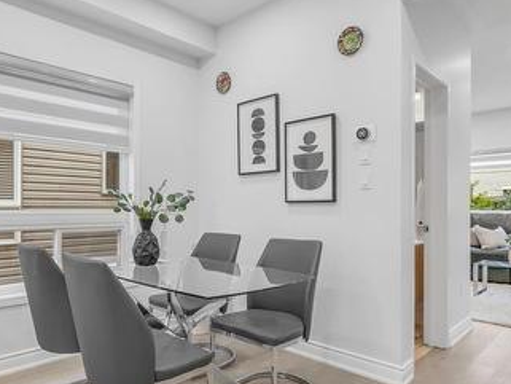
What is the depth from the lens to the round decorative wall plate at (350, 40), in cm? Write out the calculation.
Edge pixels: (350, 25), (350, 56)
Real size parallel to the image plane ≈ 21.1 cm
Apparent size = 56 - 25 = 31 px
Focal length ≈ 400 px
Distance from the camera = focal length * real size / apparent size = 400 * 21.1 / 31 = 272.3 cm
